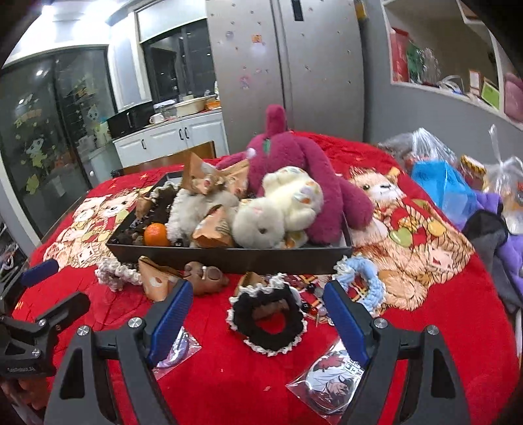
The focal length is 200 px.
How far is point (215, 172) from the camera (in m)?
0.231
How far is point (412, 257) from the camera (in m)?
0.191
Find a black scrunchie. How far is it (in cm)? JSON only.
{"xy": [269, 341], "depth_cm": 14.1}
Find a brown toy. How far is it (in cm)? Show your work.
Location: (206, 279)
Opposite edges: (195, 261), (215, 292)
Apparent size = √((215 − 195)² + (292 − 261)²) = 37 px
Physical size ≈ 3.8 cm
Distance = focal length × physical size / apparent size = 200 × 3.8 / 37 = 20.5 cm
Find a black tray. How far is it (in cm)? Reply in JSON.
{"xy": [309, 260], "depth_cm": 18.7}
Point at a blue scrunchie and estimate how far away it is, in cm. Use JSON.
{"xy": [358, 264], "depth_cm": 17.2}
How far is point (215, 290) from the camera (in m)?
0.196
